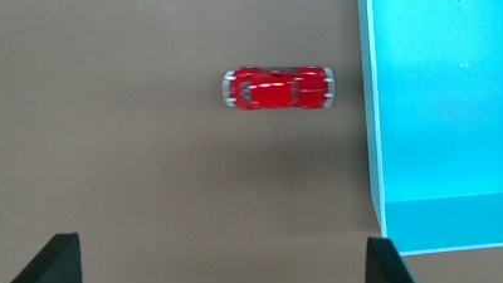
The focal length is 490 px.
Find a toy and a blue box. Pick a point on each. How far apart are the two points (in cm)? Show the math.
Toy: at (252, 88), depth ≈ 51.4 cm
Blue box: at (501, 6), depth ≈ 52.5 cm
Difference in the image plane ≈ 28.4 cm
Depth difference = 52.5 − 51.4 = 1.1 cm
Straight-line distance = √(difference in the image plane² + depth difference²) = √(28.4² + 1.1²) = 28.4 cm
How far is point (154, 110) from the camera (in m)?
0.554
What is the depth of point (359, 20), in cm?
53.4
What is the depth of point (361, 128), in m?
0.551
